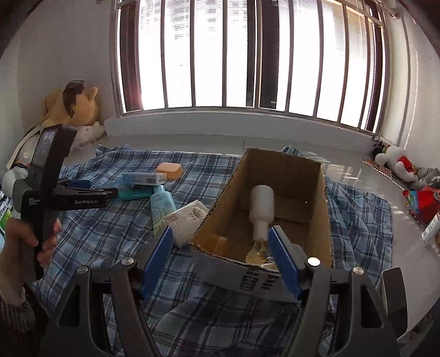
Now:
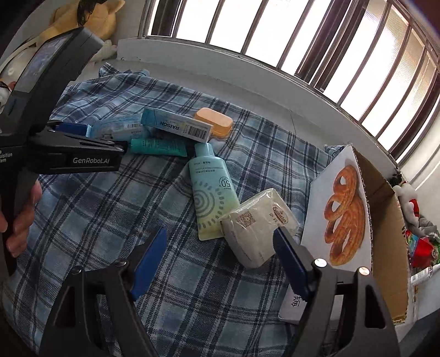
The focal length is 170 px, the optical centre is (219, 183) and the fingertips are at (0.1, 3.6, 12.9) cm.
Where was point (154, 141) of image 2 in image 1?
[131, 191]
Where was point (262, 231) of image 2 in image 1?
[181, 223]
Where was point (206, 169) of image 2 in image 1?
[157, 199]
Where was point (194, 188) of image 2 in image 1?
[151, 210]
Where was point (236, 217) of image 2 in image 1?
[166, 218]
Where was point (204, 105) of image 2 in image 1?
[166, 160]
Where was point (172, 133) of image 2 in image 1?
[142, 184]
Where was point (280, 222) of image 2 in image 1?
[197, 216]
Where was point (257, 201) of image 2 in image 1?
[182, 208]
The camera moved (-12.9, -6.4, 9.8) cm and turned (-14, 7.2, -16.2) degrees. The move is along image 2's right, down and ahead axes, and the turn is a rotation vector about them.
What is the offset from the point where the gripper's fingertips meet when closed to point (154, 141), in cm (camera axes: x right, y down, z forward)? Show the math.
Same point in image 1: (131, 191)
Lens distortion: too large to triangulate
Depth by eye: about 18.5 cm
Right of the camera: about -7.6 cm
Down from the camera: about -5.0 cm
From the fingertips = (right, down, depth) - fingertips = (-7.6, -5.0, 18.5) - (0.1, 3.6, 12.9) = (-7.7, -8.6, 5.6) cm
Between the fingers? no
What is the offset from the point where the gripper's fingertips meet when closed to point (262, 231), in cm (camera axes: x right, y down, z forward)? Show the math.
Same point in image 1: (181, 223)
Lens distortion: small
Corrected for the turn = (181, 223) rotated by (14, -7.2, 16.2) degrees = (155, 167)
Disparity in x = 155 - 262 = -107 px
Pixels from centre = 155 - 219 = -64 px
Depth = (focal length * move right - pixels from centre * move ahead) / disparity = (170 * (-12.9) - (-64) * 9.8) / (-107) = (-2193 - (-627.2)) / (-107) = -1565.8 / (-107) = 14.6 cm
Right of the camera: about 3.9 cm
Down from the camera: about 4.4 cm
From the fingertips = (right, down, depth) - fingertips = (3.9, 4.4, 14.6) - (0.1, 3.6, 12.9) = (3.8, 0.8, 1.7) cm
Between the fingers? maybe
